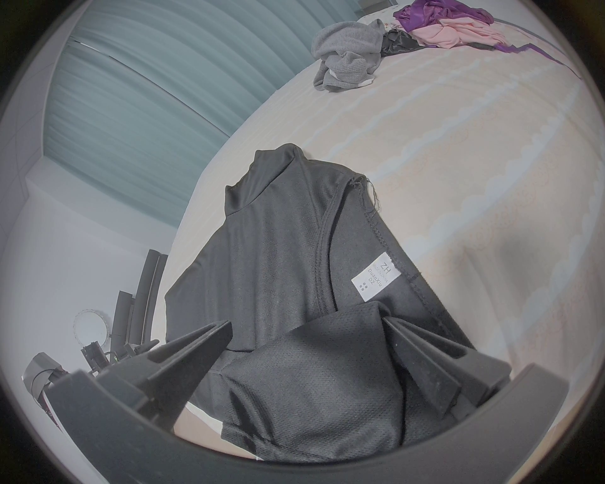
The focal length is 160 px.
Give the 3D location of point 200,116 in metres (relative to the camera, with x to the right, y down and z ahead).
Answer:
(-0.901, -1.112, 1.076)

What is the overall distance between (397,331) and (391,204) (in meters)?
0.092

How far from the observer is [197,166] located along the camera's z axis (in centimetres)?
148.2

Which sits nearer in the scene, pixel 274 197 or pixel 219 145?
pixel 274 197

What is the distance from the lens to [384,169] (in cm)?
13.3

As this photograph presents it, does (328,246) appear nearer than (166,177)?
Yes

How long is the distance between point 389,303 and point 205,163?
195.4 centimetres

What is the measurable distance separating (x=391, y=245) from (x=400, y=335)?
0.060 metres

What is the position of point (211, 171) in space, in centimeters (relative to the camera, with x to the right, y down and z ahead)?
(-50.5, -39.3, 80.0)

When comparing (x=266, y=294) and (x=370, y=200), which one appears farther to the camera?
(x=266, y=294)

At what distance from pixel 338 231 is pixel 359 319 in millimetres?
75

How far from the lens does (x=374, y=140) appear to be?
15.3cm

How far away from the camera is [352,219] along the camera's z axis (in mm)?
135

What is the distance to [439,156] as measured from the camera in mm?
103

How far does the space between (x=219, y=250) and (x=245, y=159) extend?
0.289 meters

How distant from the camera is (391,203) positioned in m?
0.119

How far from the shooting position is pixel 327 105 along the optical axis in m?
0.255

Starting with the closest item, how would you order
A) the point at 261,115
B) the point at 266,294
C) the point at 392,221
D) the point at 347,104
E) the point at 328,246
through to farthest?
the point at 392,221
the point at 328,246
the point at 266,294
the point at 347,104
the point at 261,115

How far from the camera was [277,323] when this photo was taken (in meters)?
0.139

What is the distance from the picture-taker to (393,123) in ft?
0.474

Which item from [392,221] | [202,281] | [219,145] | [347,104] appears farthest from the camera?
[219,145]

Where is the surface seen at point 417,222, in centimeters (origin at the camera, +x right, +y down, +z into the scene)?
(8.3, -1.4, 10.1)

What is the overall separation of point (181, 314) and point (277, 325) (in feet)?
1.072
